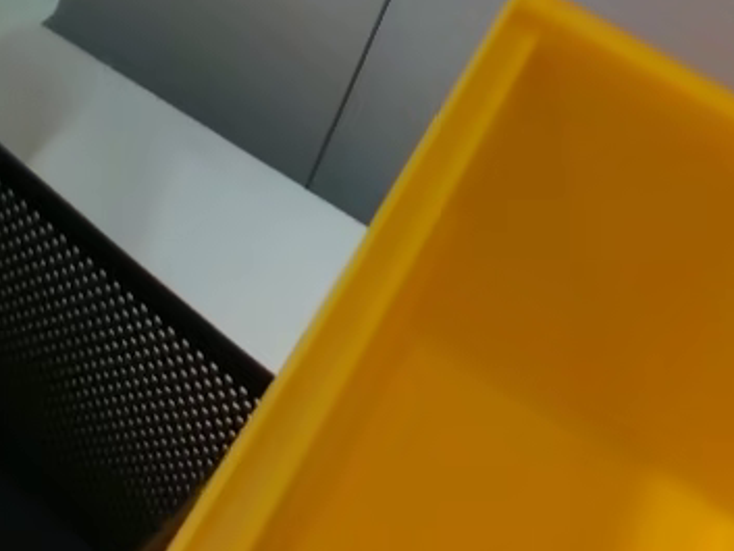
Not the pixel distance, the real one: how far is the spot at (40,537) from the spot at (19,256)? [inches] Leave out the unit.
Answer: 3.4
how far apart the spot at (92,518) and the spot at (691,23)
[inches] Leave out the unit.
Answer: 7.6
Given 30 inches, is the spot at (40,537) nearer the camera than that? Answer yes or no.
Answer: Yes
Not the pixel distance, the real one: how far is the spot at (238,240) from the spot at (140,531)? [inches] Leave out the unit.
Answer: 4.1
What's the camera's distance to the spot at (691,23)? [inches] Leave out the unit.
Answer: 12.8
